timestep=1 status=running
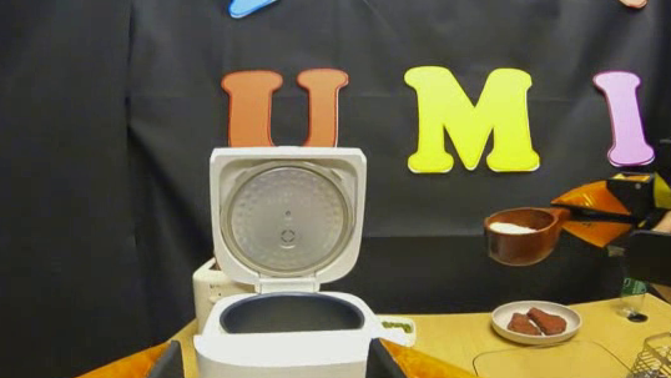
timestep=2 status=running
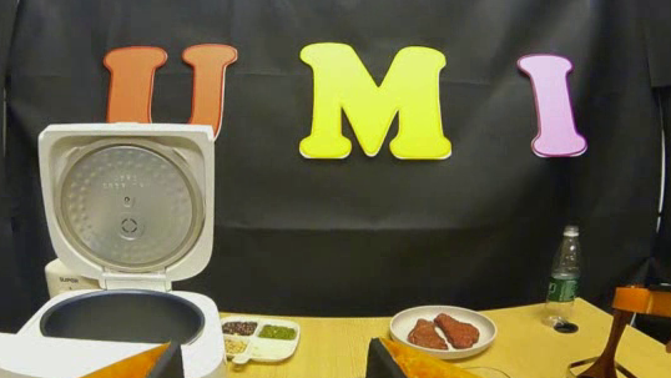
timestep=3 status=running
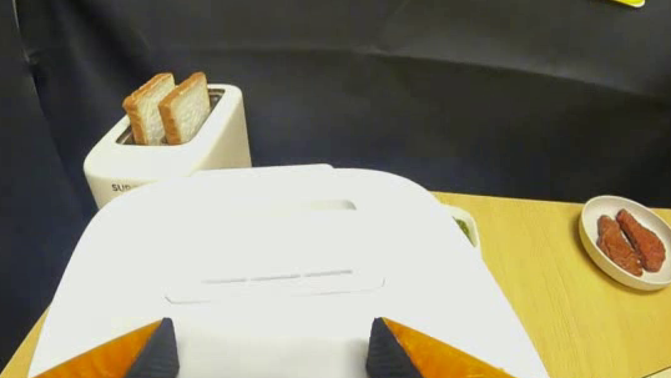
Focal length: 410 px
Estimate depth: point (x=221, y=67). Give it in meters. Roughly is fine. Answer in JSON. {"result_m": 0.53}
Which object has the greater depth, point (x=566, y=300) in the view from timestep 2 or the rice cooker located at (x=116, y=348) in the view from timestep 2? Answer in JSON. {"result": "point (x=566, y=300) in the view from timestep 2"}
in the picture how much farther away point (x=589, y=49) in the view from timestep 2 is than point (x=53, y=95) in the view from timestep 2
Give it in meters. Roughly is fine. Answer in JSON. {"result_m": 0.17}
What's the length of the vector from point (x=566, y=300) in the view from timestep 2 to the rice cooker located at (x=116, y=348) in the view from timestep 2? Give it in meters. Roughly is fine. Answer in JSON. {"result_m": 0.78}
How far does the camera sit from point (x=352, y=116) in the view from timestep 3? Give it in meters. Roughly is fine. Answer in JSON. {"result_m": 0.59}
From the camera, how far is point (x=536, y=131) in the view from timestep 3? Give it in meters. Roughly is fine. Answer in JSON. {"result_m": 0.60}
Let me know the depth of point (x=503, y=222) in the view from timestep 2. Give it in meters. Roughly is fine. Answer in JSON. {"result_m": 0.96}
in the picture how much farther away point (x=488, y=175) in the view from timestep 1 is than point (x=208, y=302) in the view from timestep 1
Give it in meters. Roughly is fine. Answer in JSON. {"result_m": 0.34}
